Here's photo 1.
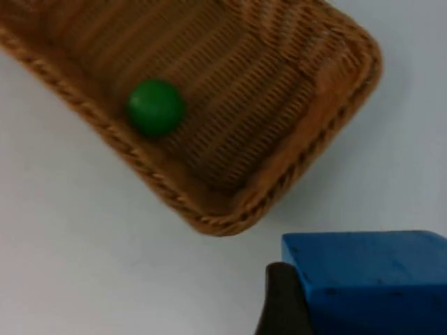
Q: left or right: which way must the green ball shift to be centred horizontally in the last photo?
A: right
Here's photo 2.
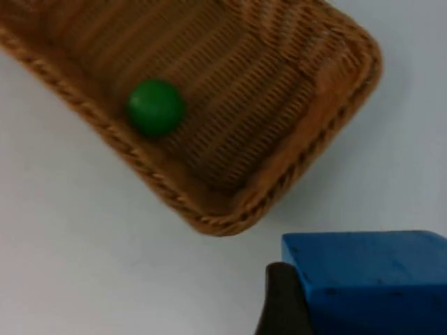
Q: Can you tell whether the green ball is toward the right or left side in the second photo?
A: left
